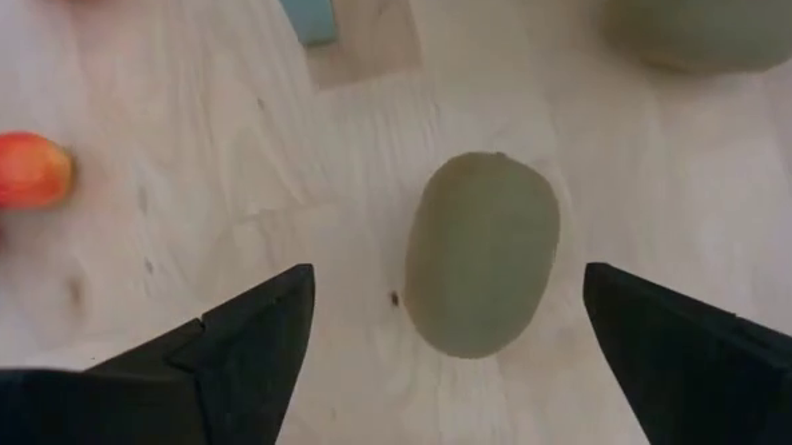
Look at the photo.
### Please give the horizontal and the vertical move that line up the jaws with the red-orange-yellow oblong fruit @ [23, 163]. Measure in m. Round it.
0.15 left and 0.02 up

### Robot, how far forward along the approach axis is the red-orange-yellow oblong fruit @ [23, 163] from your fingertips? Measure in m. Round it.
0.06

